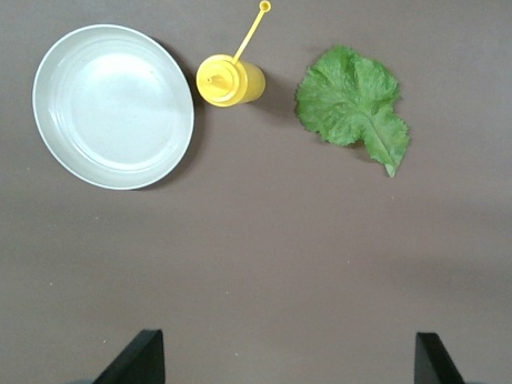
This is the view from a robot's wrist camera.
If the green lettuce leaf were pushed to the right in the image, would it end up nearer the photo's centre?
Answer: No
Should a person facing the camera turn left to look at the green lettuce leaf?
Answer: Yes
